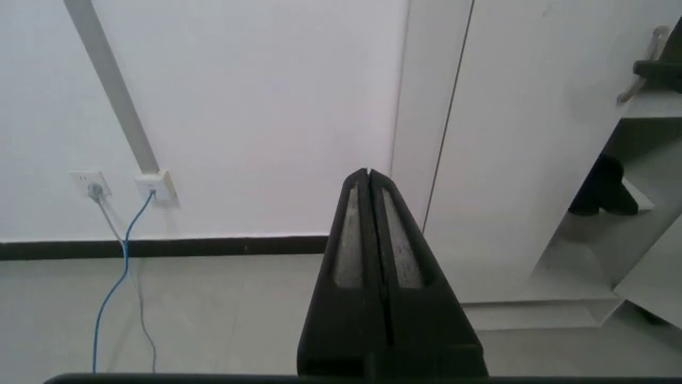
Along the camera's viewing axis, point 515,22 is 33.6 cm out.
Seen from the camera, point 144,156 lies at a depth of 67.0 cm.
From where the picture was taken, point 305,141 is about 67.8 cm away.
The distance from point 515,22 to point 312,78 is 34.8 cm.
Point 564,155 and point 467,278 are 26.9 cm apart.
